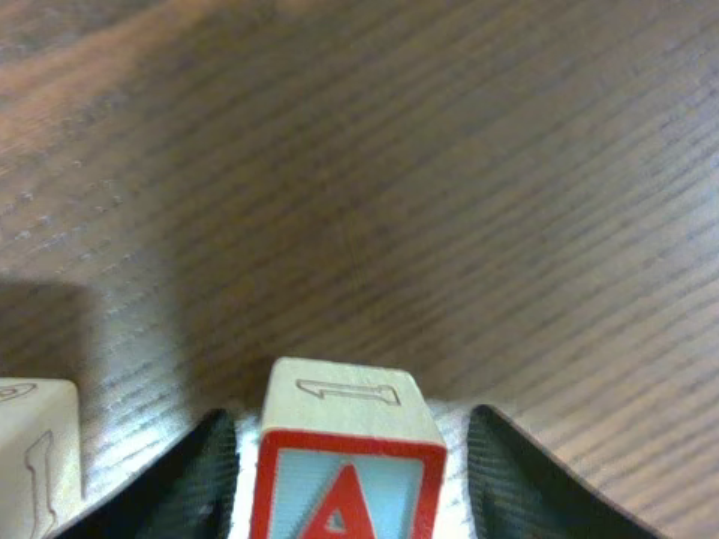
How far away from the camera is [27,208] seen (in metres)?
0.092

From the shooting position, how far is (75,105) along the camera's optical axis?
3.53 inches

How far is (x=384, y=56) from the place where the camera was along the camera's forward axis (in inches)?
3.68

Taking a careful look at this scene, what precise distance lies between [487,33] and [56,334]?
105 mm

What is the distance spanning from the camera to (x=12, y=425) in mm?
79

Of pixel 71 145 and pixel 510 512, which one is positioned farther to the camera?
pixel 71 145

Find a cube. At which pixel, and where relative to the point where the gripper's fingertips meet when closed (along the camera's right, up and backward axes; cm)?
(343,458), offset (0.0, 0.5, 2.1)

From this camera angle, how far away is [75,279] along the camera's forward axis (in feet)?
0.312

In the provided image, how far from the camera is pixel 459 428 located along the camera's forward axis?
108 millimetres

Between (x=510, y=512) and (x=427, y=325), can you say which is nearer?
(x=510, y=512)

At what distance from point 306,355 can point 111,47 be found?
0.071 meters

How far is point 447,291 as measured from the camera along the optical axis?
0.102m

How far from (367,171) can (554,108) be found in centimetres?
4.0

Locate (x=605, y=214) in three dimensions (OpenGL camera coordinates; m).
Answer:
(0.052, 0.011, -0.103)

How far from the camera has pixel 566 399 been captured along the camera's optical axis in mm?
109

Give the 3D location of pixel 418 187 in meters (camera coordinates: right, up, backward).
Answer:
(0.012, 0.016, -0.098)

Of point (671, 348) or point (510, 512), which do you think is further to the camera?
point (671, 348)
